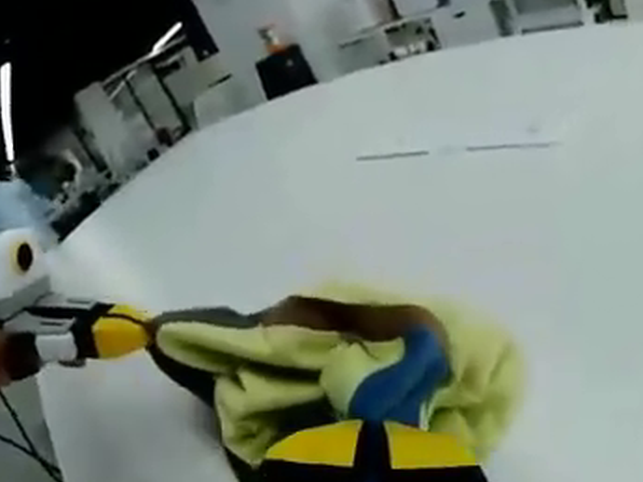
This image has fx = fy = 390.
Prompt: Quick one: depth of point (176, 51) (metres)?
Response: It's about 5.256 m away.

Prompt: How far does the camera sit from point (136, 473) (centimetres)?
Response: Looks like 27.3 cm.

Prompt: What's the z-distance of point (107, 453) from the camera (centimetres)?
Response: Point (107, 453) sits about 30.9 cm away.

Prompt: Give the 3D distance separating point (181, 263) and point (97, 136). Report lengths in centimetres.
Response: They're about 552.4 cm apart.

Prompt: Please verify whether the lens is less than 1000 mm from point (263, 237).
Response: Yes.

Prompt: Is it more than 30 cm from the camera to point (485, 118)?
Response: Yes.

